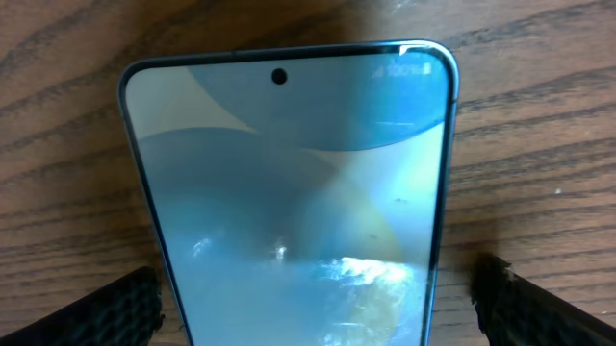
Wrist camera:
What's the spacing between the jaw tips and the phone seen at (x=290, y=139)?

Around 46 mm.

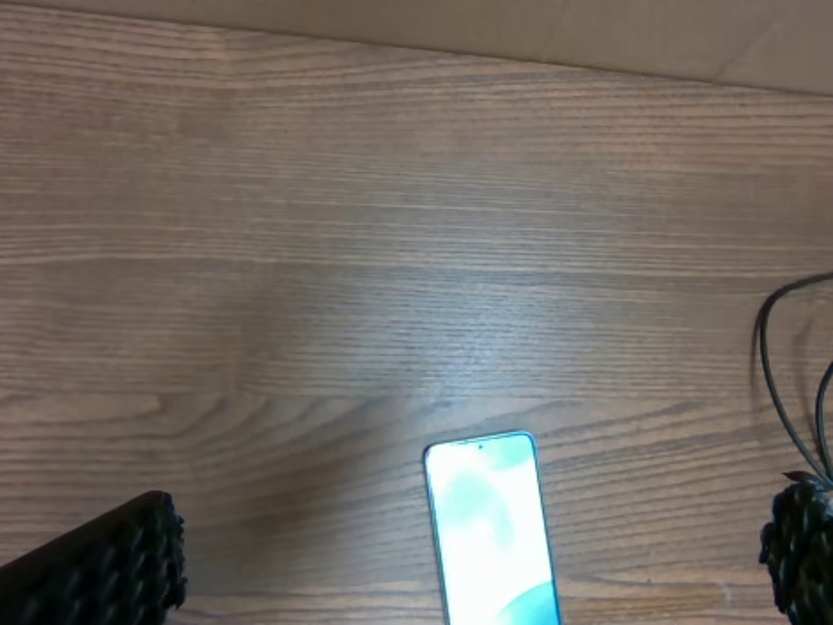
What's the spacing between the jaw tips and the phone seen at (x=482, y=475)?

Around 299 mm.

